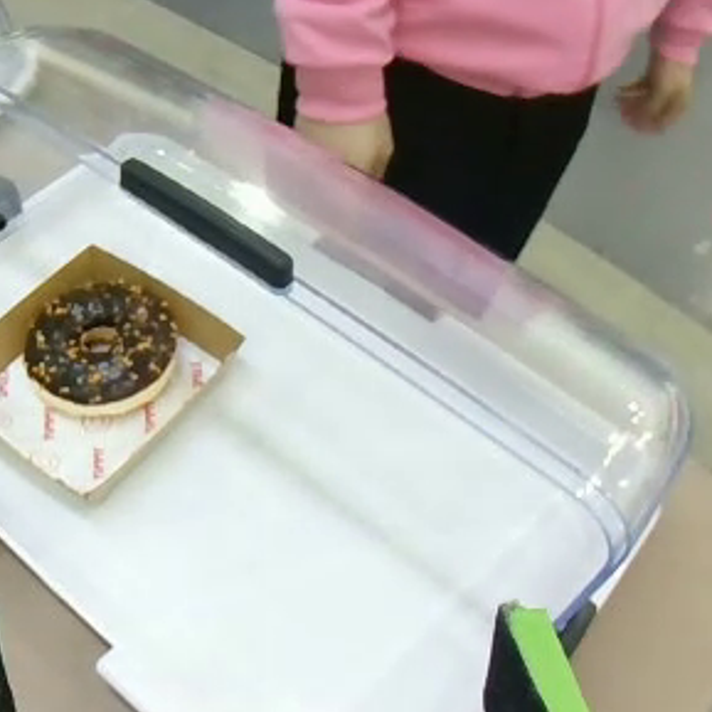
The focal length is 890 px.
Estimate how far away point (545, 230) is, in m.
1.892
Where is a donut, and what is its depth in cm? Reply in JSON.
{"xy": [104, 343], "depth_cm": 53.6}
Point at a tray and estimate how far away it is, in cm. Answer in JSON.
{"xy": [311, 671], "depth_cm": 44.5}
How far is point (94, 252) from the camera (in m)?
0.573
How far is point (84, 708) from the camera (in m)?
0.440
